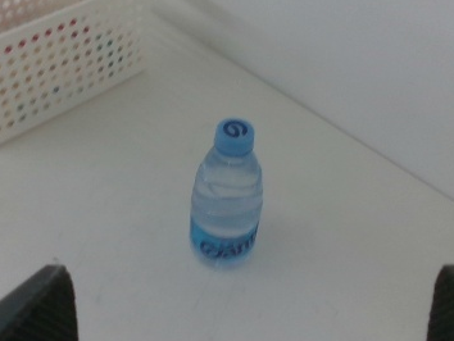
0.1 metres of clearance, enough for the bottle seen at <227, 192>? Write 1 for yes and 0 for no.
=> 1
